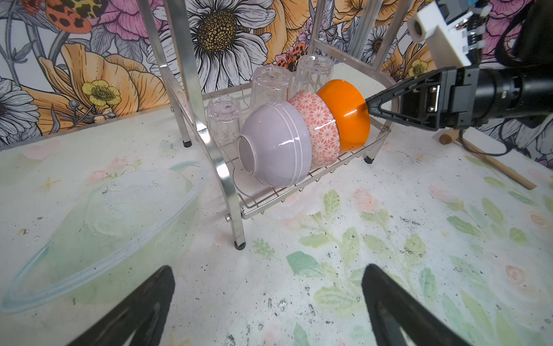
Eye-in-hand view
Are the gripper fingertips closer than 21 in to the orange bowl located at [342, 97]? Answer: yes
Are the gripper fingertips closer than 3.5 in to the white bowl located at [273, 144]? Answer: no
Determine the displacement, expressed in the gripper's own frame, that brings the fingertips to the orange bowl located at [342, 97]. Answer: 4.3 in to the right, 1.8 in up and 9.1 in forward
